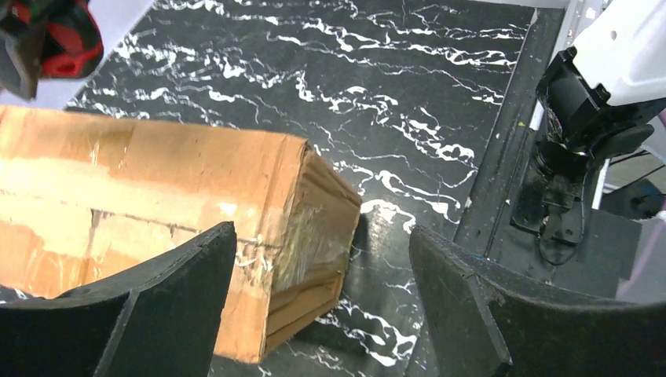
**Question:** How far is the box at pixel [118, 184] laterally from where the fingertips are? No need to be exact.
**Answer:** From here, 5 in to the left.

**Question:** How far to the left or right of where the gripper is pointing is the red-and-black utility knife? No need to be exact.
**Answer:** Roughly 5 in to the left.

